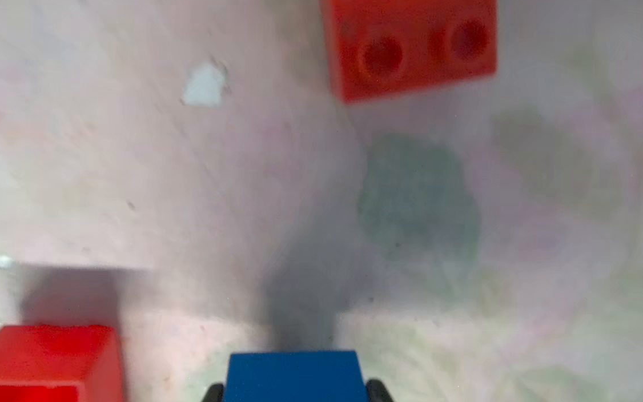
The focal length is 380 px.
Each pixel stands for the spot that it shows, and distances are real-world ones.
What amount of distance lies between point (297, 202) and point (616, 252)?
93 mm

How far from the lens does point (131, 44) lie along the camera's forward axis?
8.5cm

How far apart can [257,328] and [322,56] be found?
74 millimetres

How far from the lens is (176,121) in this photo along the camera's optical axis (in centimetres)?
9.2

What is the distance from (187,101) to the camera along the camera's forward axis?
0.299 feet

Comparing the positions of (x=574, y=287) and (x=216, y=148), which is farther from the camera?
(x=574, y=287)

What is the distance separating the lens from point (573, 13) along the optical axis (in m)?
0.096

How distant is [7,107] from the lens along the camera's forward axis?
0.282ft

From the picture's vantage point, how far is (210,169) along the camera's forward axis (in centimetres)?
9.7

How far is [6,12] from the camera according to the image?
0.260ft

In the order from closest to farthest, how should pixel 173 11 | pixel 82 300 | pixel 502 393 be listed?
1. pixel 173 11
2. pixel 82 300
3. pixel 502 393

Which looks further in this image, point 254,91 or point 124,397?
point 124,397

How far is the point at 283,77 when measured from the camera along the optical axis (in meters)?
0.092

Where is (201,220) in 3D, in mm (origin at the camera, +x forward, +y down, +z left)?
(102, 5, 33)

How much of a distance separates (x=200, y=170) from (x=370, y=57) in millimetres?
50

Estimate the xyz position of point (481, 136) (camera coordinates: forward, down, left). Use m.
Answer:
(0.103, -0.016, -0.041)

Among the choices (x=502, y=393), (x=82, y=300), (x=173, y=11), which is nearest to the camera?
(x=173, y=11)

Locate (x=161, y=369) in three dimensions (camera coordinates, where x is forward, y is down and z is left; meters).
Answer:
(0.116, 0.047, 0.049)

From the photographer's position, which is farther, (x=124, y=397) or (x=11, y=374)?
(x=124, y=397)

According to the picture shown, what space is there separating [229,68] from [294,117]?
0.77 inches

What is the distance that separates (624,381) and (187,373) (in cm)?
14.0

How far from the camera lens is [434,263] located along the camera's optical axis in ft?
0.375

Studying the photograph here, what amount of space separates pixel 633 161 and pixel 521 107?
36 millimetres
